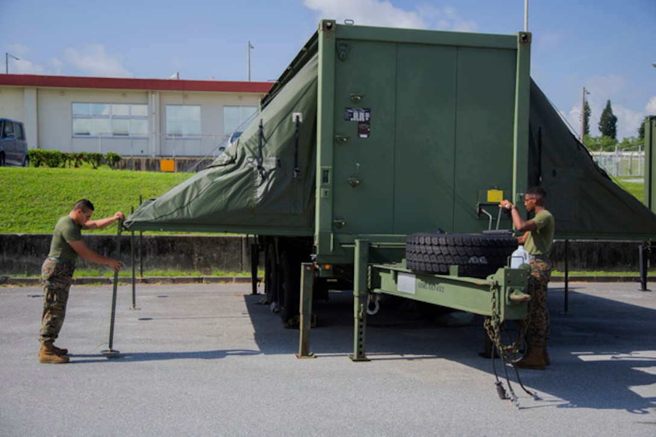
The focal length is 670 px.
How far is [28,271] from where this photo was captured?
14.4m

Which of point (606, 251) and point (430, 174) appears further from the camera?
point (606, 251)

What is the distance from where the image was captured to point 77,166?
25.3 meters

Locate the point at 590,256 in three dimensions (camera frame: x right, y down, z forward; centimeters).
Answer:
(637, 92, 1631)

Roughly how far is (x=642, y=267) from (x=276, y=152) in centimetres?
936

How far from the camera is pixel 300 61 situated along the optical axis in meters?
9.08

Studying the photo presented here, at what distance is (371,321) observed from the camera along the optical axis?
33.4 ft

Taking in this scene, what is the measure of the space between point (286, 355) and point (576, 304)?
680 centimetres

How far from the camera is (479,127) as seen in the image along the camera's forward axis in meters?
8.03

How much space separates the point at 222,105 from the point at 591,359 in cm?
2751

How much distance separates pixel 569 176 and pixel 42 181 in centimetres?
1525

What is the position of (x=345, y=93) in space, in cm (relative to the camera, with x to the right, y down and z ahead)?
(21, -146, 781)

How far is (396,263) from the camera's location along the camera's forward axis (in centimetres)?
772

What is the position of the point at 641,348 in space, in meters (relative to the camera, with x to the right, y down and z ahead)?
(3.91, 1.62, 8.40)

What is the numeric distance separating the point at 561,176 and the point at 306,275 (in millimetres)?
3590

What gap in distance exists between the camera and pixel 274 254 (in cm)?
1055

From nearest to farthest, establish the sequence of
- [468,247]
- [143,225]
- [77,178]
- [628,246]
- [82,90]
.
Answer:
1. [468,247]
2. [143,225]
3. [628,246]
4. [77,178]
5. [82,90]

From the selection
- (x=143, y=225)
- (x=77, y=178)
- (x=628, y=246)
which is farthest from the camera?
(x=77, y=178)

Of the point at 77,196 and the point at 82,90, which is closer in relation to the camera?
the point at 77,196

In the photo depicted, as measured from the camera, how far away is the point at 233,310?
11117 millimetres

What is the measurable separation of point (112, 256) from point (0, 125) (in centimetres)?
1200

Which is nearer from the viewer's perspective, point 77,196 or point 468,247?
point 468,247

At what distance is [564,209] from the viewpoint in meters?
8.69
